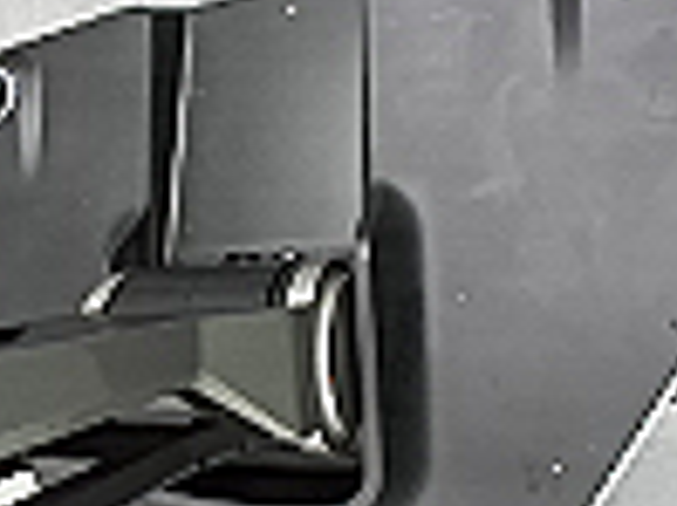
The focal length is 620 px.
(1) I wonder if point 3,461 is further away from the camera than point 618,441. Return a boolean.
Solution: false
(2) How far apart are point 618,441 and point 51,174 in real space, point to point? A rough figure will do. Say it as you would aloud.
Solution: fifty centimetres
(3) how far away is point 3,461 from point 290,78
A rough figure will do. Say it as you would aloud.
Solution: thirty-seven centimetres
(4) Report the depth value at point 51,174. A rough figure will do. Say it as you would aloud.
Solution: fifty-five centimetres
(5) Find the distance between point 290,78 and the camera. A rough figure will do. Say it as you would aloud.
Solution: fifty-two centimetres
